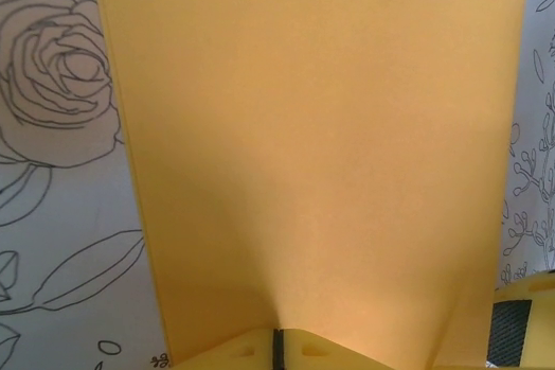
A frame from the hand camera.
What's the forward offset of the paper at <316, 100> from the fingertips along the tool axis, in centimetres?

1.2

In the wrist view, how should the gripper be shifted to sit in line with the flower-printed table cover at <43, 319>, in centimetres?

3.8 to the left; 2.6 up

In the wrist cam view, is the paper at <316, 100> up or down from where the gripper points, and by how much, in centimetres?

5.4 up

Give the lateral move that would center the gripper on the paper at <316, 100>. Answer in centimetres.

0.7 to the right

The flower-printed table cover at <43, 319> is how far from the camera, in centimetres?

6.6

